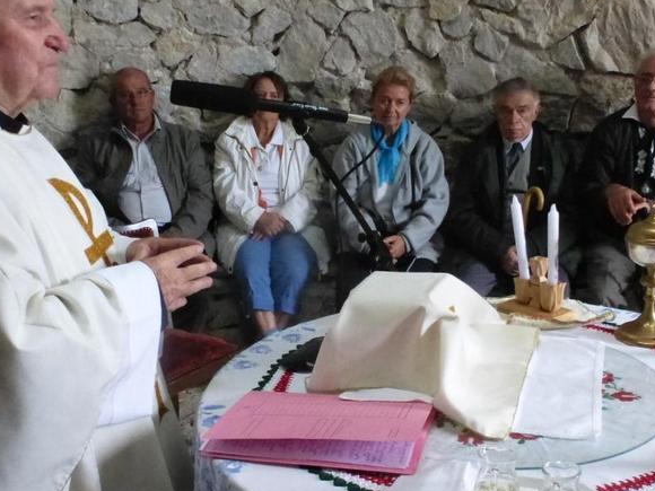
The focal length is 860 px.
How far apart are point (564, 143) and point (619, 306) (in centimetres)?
88

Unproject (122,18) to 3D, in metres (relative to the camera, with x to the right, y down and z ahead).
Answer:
(-0.93, -1.02, 3.90)

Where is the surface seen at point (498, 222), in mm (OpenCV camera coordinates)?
(746, -97, 3761)

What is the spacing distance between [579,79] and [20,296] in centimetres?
330

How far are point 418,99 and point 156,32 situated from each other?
1.26m

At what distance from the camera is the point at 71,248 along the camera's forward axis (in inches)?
60.1

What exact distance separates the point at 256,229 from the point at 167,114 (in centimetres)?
77

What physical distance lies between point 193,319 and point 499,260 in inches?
52.7

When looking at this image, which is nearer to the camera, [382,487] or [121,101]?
[382,487]

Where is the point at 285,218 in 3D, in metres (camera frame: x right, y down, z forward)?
(-0.19, -0.12, 3.79)

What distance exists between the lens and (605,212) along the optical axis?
11.7 feet

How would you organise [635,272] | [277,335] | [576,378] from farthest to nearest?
[635,272]
[277,335]
[576,378]

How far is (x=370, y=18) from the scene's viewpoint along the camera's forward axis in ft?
13.3

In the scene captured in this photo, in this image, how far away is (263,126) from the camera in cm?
391

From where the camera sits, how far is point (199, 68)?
4.02 metres

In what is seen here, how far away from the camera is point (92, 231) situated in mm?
1658

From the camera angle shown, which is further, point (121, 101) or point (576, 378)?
point (121, 101)

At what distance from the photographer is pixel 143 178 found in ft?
12.4

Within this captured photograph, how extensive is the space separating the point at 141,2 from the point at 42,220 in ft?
8.91

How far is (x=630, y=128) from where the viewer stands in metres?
3.64

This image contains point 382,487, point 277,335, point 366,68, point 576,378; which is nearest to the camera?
point 382,487

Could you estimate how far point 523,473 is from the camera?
1230 millimetres

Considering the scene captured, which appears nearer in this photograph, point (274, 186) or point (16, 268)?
point (16, 268)
